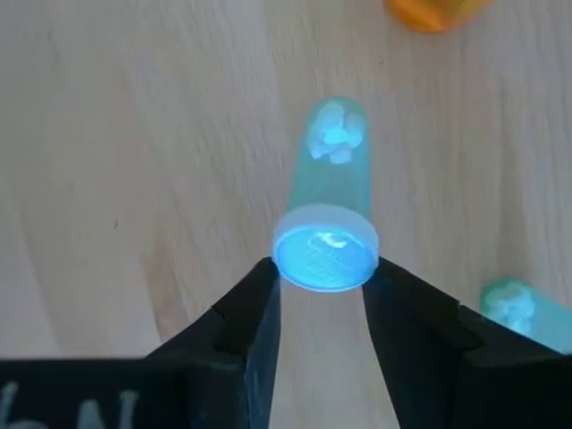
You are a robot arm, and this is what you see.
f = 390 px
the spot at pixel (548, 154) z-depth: 147 mm.
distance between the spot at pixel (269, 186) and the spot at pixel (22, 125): 259 mm.
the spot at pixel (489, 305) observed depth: 155 mm.
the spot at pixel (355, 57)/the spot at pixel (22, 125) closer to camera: The spot at pixel (355, 57).
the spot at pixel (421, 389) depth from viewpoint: 73 mm.
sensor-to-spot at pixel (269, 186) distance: 156 mm.
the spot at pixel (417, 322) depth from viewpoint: 73 mm.
